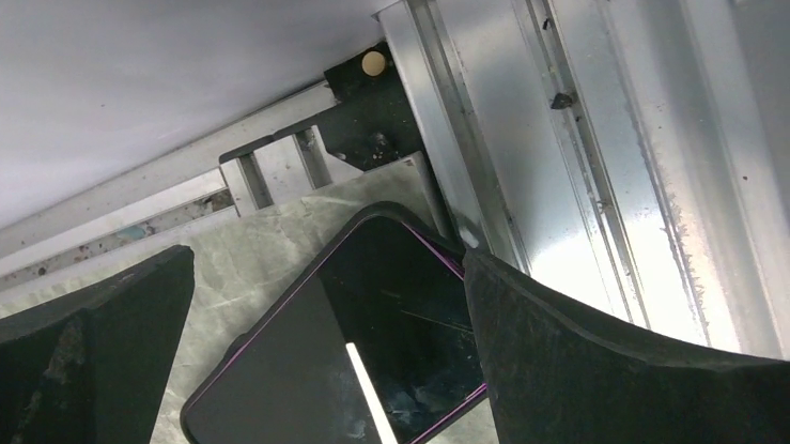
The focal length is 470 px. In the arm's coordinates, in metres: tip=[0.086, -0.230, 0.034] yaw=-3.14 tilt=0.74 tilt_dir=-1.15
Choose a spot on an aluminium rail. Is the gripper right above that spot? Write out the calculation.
Aluminium rail: pixel (536, 148)
Spot straight below the gripper: (348, 240)
Error right in the picture ≈ 0.060 m
Error up in the picture ≈ 0.034 m
Picture right, in the arm's axes = (cos(yaw), sin(yaw)) = (cos(-3.14), sin(-3.14)) = (-1.000, -0.002)
Picture up, in the arm's axes = (-sin(yaw), cos(yaw)) = (0.002, -1.000)
Move = error right × picture right + error up × picture up = 0.060 × (-1.000, -0.002) + 0.034 × (0.002, -1.000) = (-0.060, -0.034) m
Target = tip + move = (0.086, -0.230) + (-0.060, -0.034) = (0.026, -0.264) m
Distance to move = √((-0.060)² + (-0.034)²) = 0.069 m
Lined up (within 0.02 m)? 0.069 ≥ 0.02, so no
